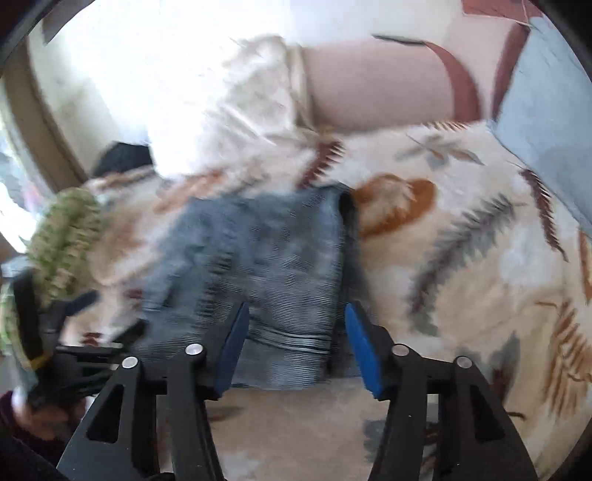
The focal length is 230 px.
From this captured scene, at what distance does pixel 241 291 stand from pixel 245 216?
0.250 ft

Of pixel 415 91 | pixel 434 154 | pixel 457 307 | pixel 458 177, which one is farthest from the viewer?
pixel 415 91

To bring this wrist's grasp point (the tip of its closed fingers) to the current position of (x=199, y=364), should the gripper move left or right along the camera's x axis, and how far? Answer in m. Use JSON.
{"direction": "left", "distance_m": 0.034}

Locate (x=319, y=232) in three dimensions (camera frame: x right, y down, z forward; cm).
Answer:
(2.3, -1.3, 20.4)

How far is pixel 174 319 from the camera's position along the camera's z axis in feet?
0.538

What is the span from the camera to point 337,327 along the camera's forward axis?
0.530 feet

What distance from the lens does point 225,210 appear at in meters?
0.231

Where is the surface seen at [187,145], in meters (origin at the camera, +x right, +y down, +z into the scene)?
(-0.224, -0.214, 0.409)

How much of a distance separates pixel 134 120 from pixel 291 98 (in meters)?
0.817

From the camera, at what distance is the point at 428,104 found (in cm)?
37.5

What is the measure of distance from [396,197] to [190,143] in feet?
1.327

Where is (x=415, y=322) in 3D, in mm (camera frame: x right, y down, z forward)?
(103, 65, 168)

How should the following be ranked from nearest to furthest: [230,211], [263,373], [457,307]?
[263,373] → [457,307] → [230,211]

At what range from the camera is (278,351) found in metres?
0.144

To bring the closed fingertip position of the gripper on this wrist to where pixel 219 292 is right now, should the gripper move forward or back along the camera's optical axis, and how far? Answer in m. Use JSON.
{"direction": "forward", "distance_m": 0.045}

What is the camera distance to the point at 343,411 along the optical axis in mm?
135

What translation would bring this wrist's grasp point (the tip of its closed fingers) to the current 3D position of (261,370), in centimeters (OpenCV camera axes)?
(-2.3, 4.6, 0.7)

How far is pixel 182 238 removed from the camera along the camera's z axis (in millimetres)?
248

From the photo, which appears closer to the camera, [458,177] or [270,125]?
[458,177]

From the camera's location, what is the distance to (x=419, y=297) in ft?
0.598

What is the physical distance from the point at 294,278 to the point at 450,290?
14.7 centimetres

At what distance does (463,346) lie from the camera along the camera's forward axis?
0.447 ft

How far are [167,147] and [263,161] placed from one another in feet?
0.791

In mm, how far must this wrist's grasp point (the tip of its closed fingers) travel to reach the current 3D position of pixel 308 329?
33

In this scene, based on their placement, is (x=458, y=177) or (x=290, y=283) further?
(x=458, y=177)

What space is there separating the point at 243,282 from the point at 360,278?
101 mm
